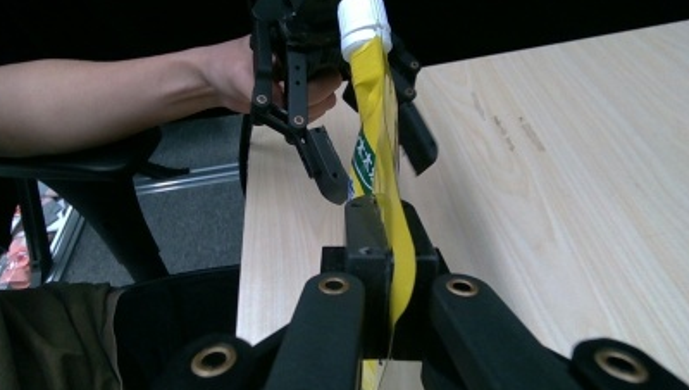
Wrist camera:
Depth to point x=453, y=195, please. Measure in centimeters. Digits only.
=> 33.8
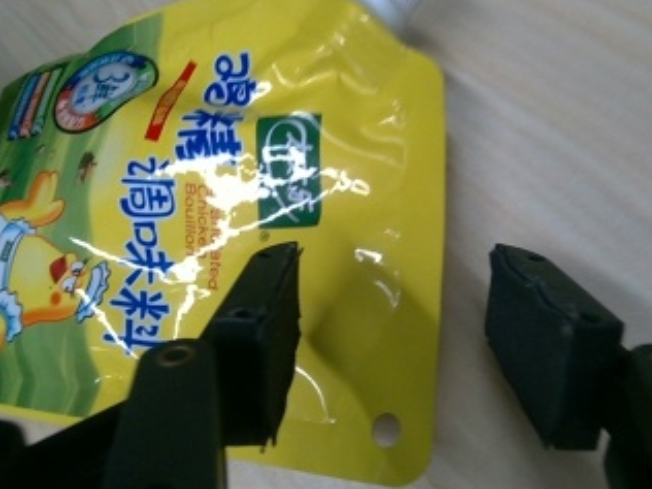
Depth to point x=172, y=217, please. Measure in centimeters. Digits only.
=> 13.7
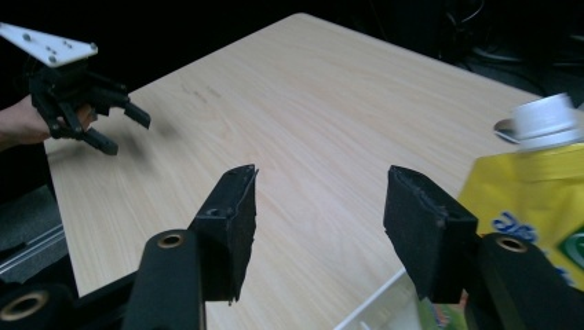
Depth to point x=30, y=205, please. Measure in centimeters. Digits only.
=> 133.7
